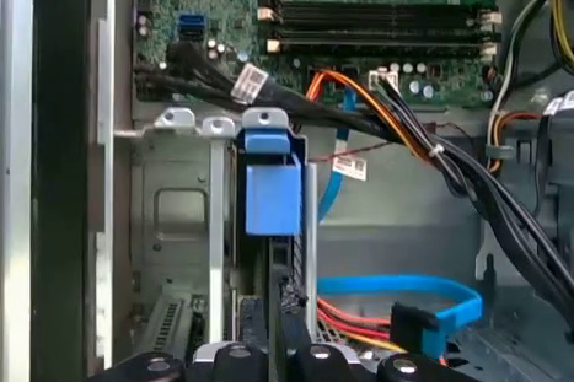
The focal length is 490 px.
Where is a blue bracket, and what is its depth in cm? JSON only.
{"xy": [273, 184], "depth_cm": 18.6}
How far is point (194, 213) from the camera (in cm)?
33.9
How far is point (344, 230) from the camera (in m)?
0.345
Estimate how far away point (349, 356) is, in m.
0.115
